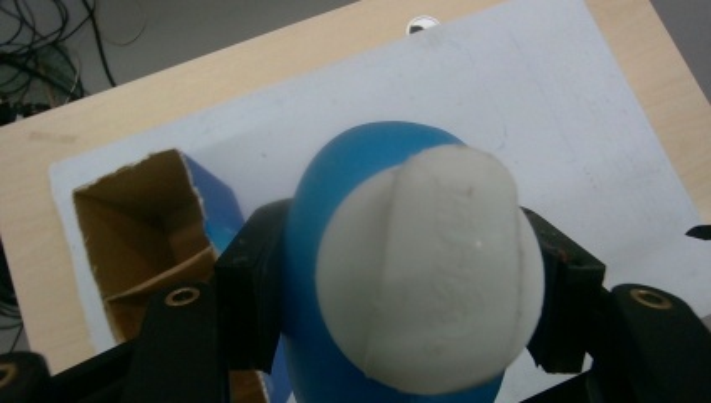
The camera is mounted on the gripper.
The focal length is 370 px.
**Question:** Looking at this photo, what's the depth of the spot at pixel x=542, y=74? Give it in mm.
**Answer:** 516 mm

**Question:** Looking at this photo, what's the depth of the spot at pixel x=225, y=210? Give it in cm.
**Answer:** 39 cm

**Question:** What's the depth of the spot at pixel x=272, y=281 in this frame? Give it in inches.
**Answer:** 3 in

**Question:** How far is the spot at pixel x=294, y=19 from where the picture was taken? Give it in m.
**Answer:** 1.25 m

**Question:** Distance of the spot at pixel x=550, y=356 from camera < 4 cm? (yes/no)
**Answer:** no

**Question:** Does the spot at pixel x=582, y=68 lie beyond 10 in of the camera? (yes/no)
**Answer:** yes

